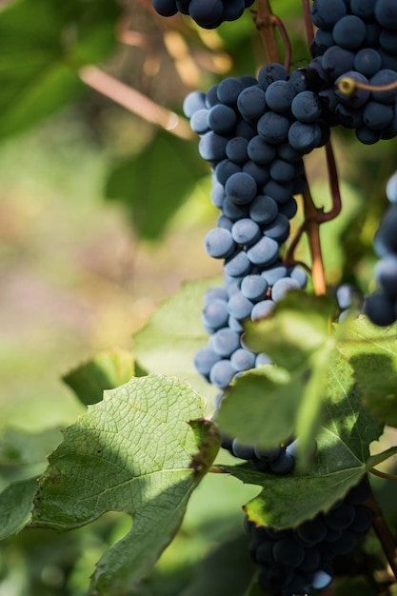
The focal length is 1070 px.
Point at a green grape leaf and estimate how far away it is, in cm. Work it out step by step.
Pixel: (129, 473)
Edge pixels: (90, 593), (174, 378)
Apparent size = √((174 − 90)² + (593 − 378)²) = 231 px
Physical size ≈ 9.4 cm
Depth = focal length × physical size ÷ apparent size = 1070 × 9.4 ÷ 231 = 43.5 cm
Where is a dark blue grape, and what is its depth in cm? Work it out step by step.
Pixel: (251, 103)
Edge pixels: (250, 119), (253, 85)
Apparent size = √((253 − 250)² + (119 − 85)²) = 34 px
Physical size ≈ 1.4 cm
Depth = focal length × physical size ÷ apparent size = 1070 × 1.4 ÷ 34 = 44.1 cm
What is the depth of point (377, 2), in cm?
41.0
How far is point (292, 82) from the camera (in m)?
0.431
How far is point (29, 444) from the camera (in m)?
0.561
